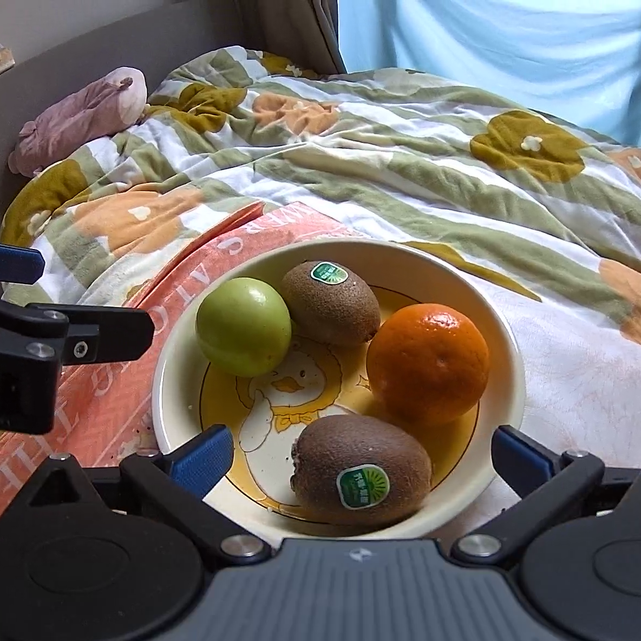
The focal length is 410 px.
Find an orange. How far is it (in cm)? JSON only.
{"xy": [426, 362], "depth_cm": 18.3}
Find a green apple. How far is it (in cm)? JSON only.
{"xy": [243, 321], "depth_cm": 20.8}
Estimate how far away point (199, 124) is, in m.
0.843
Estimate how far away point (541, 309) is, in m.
0.277
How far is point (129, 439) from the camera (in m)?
0.215
